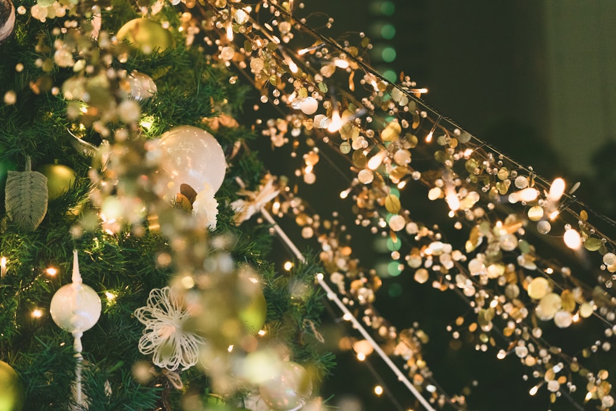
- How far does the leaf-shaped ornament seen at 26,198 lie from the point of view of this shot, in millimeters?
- 1339 millimeters
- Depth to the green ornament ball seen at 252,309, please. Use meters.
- 1.452 meters
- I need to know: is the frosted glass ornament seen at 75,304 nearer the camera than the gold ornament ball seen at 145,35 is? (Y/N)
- Y
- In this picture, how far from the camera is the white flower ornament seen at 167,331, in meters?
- 1.378 meters
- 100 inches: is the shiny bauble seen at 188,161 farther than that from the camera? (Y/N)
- N
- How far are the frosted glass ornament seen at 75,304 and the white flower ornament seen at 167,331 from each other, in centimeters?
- 14.6 centimeters
